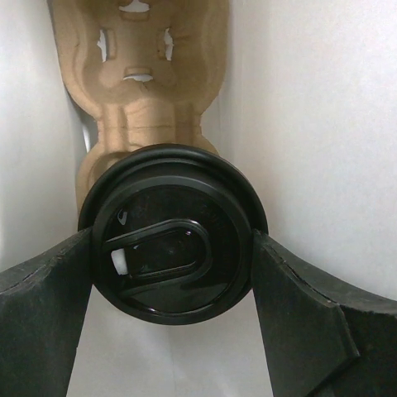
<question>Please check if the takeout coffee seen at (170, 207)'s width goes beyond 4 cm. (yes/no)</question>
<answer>Yes.</answer>
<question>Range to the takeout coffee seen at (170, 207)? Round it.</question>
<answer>About 5 in.</answer>
